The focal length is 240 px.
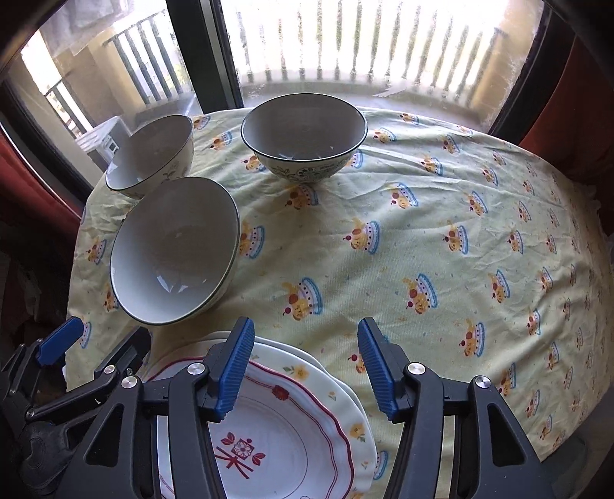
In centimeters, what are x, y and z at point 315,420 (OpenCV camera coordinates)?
(0.7, 10.6, 13.4)

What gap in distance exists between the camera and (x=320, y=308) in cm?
20.5

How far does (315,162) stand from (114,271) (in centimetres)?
19.7

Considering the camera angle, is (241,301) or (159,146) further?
(159,146)

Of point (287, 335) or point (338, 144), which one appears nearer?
point (287, 335)

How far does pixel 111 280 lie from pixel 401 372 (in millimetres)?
213

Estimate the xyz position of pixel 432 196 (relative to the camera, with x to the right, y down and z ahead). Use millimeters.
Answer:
(156, -82, 253)

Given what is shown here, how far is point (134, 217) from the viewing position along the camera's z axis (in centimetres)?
17.3

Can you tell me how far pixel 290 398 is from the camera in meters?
0.140

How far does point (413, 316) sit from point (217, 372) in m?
0.188

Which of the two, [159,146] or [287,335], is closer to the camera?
[287,335]

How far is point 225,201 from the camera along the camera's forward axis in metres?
0.174

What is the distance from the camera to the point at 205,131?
30.8 centimetres

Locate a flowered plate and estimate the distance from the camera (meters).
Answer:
[345,395], 0.147 meters

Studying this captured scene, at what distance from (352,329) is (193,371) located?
0.154m

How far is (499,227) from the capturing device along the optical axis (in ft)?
0.778

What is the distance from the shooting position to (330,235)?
0.234 m

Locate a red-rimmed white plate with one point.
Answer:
(291, 434)

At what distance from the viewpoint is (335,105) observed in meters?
0.226
